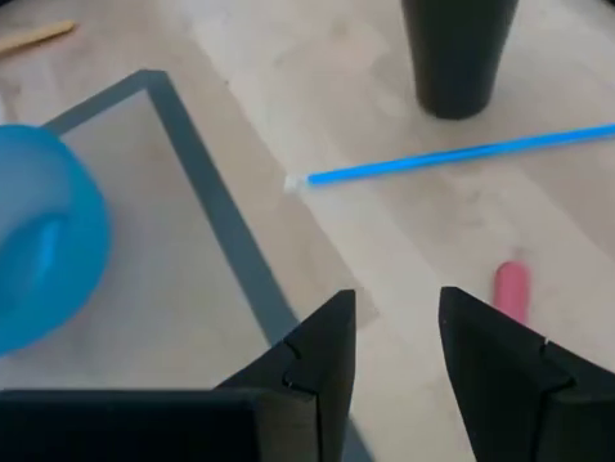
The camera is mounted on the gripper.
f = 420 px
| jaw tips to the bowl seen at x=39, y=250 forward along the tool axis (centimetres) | 21 |
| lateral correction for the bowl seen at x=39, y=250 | left |
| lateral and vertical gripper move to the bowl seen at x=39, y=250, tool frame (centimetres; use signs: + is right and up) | (-27, -8) |
